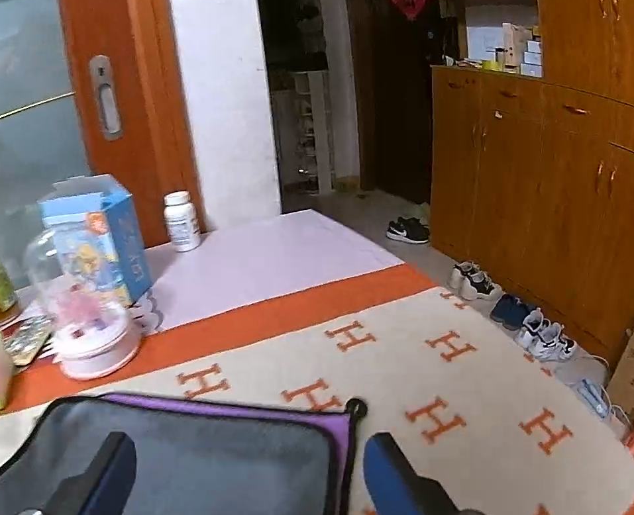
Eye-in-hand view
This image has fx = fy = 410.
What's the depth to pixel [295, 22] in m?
3.1
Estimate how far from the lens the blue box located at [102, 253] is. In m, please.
0.5
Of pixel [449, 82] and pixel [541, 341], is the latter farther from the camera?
no
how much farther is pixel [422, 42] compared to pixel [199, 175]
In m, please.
1.8
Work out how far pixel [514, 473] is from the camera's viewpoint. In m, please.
0.3
